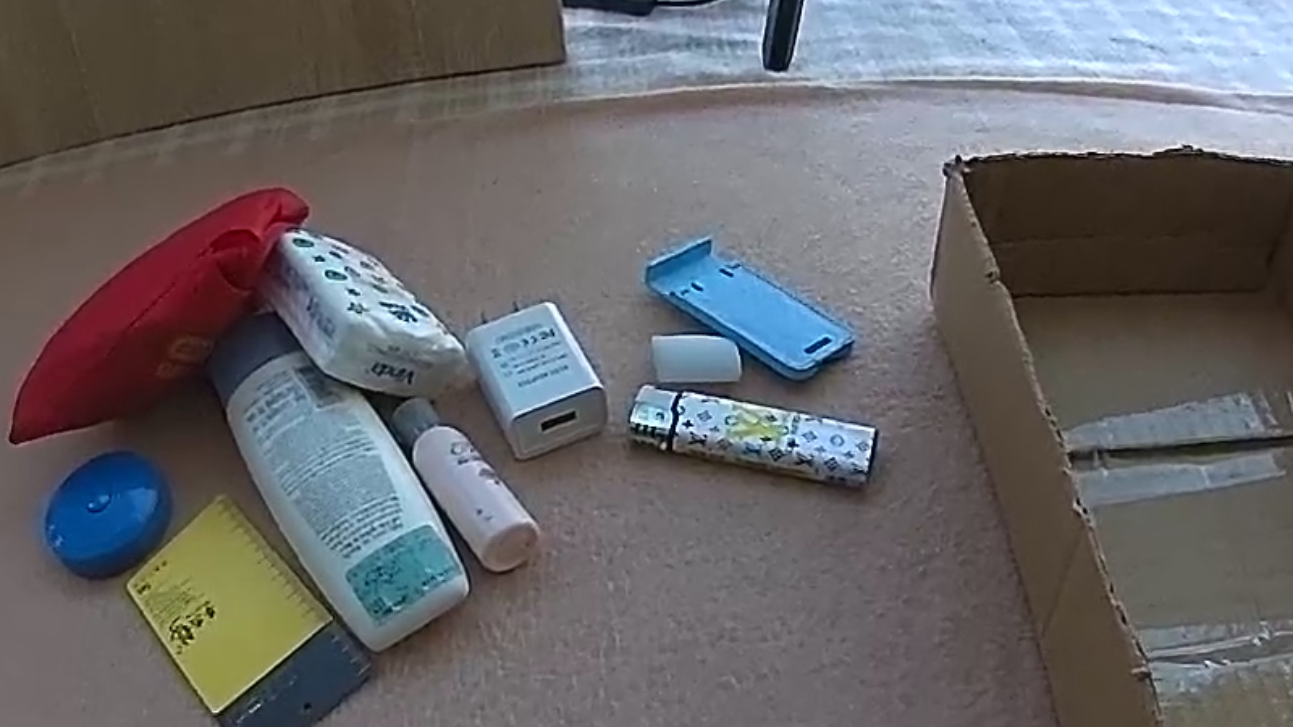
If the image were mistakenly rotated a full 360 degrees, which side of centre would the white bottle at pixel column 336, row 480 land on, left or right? left
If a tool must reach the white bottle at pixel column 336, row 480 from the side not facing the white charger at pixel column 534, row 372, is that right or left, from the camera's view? left
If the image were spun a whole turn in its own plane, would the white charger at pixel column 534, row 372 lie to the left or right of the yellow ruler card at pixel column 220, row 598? right
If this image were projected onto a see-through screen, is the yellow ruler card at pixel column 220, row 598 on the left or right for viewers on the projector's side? left
